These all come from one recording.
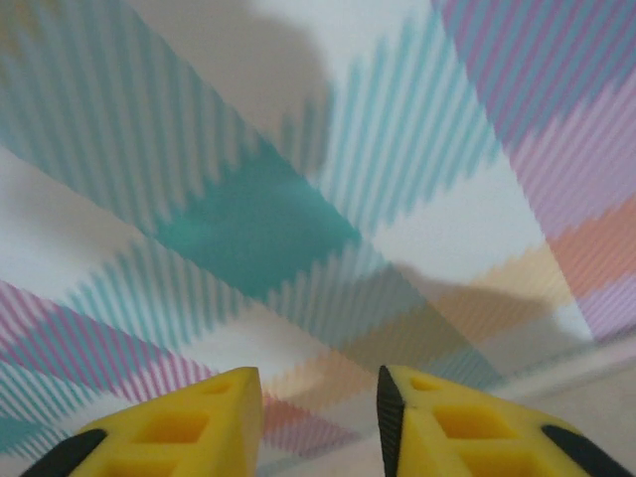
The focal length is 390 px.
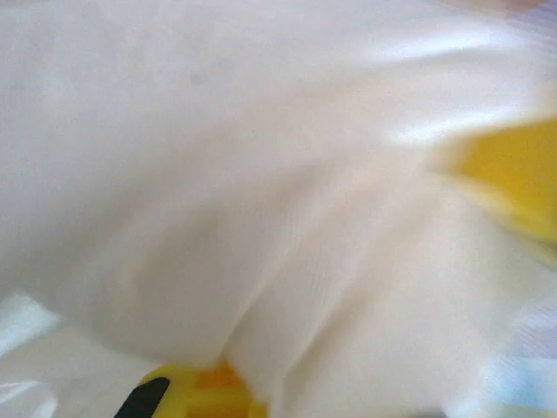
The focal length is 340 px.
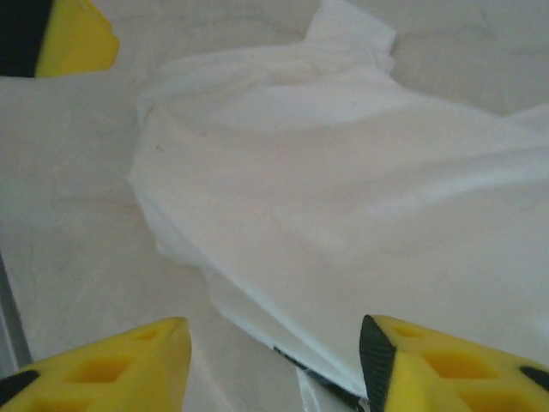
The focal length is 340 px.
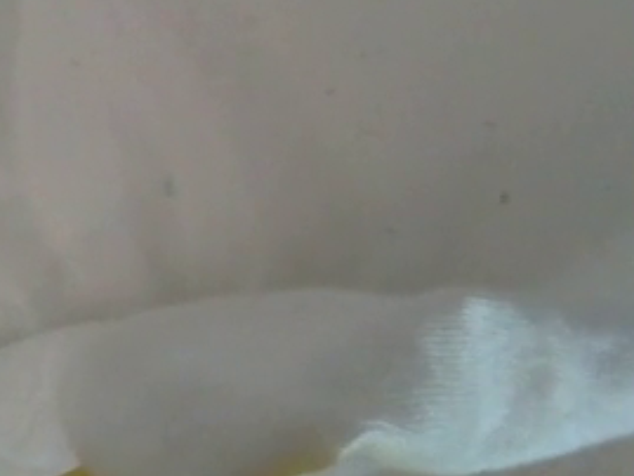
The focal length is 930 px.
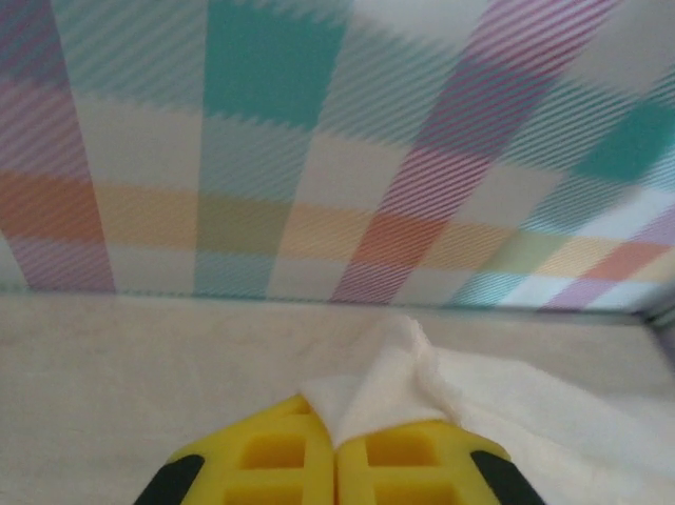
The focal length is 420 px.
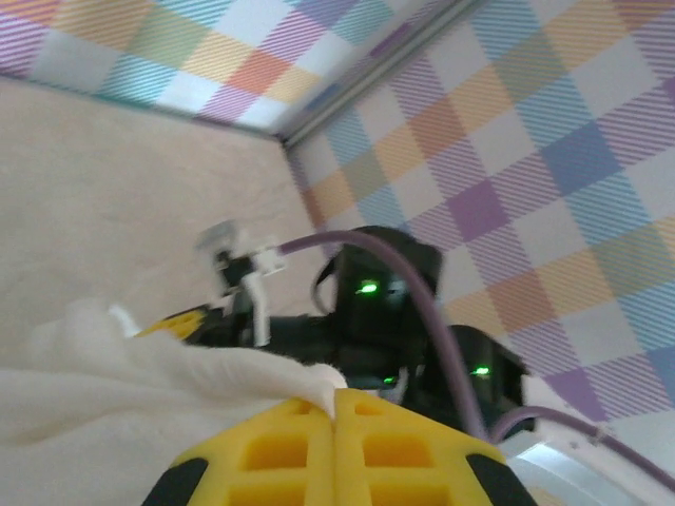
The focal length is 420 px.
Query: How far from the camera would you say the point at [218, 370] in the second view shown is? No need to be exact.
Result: Its depth is about 3in.
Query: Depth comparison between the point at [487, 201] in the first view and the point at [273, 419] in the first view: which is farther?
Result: The point at [273, 419] in the first view, I'd say.
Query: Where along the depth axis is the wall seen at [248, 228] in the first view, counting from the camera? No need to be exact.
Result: Around 8in.
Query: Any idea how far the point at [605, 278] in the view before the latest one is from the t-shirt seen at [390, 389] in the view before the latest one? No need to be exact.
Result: It comes to 26in.
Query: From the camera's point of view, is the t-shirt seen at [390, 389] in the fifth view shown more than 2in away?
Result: Yes
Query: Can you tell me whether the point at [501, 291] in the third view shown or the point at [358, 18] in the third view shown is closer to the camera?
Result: The point at [501, 291] in the third view shown is the nearer one.
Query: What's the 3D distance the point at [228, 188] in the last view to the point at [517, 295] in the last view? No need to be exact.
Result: Best guess: 21in.
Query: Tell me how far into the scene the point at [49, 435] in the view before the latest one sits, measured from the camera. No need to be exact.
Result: 15in or so.
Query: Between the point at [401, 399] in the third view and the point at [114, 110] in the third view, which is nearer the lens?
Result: Going with the point at [401, 399] in the third view.
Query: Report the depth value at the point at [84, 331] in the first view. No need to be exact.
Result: Depth: 10in.
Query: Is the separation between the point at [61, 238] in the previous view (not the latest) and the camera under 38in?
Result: Yes
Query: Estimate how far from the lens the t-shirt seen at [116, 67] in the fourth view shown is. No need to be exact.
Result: Roughly 11in from the viewpoint.
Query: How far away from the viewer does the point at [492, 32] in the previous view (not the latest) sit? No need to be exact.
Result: Its depth is about 11in.
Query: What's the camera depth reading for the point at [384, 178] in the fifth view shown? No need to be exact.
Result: Roughly 15in from the viewpoint.
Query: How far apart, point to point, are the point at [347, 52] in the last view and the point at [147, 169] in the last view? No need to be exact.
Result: Around 16in.
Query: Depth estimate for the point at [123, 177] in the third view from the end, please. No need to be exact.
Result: I'd estimate 12in.
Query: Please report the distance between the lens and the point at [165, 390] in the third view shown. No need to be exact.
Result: That's 3in.
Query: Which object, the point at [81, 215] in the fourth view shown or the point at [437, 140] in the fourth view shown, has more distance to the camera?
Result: The point at [81, 215] in the fourth view shown, I'd say.
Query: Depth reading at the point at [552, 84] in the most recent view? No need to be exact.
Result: 26in.
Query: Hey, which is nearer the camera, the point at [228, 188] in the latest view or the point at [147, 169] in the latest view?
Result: I'd say the point at [147, 169] in the latest view.
